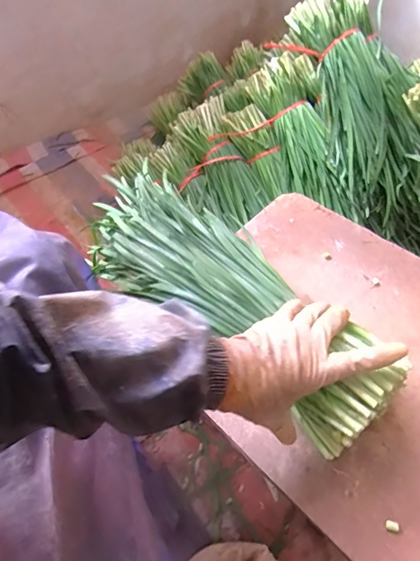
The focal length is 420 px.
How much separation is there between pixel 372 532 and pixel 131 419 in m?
0.27

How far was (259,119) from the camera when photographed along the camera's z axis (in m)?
0.95

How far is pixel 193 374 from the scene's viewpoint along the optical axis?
1.014ft

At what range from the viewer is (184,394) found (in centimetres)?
31.5

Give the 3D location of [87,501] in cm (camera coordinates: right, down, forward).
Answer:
(-11.3, 20.1, 39.5)

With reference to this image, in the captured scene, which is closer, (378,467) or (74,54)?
(378,467)

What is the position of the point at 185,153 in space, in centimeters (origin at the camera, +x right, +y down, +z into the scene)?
(-6.2, -32.0, 102.0)

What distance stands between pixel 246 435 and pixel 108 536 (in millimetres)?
168

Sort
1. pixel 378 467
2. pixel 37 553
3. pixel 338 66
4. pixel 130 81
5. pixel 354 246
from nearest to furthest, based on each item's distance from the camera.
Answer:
pixel 37 553 < pixel 378 467 < pixel 354 246 < pixel 338 66 < pixel 130 81

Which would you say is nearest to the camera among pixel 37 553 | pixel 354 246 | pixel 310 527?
pixel 37 553

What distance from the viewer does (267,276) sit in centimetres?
51.5

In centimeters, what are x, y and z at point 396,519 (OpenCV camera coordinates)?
(17.5, 22.5, 43.0)

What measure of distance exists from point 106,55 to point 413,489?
1.48 m

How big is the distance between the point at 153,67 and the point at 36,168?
0.62 meters

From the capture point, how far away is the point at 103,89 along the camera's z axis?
145.1 cm

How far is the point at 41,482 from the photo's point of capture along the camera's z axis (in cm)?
36.4

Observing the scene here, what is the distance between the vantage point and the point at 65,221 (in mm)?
1125

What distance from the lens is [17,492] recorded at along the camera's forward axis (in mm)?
356

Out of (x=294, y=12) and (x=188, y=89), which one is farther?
(x=188, y=89)

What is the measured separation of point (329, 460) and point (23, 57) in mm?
1333

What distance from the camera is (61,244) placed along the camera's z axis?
456 millimetres

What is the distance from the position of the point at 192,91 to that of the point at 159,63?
400mm

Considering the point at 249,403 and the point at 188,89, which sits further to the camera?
the point at 188,89
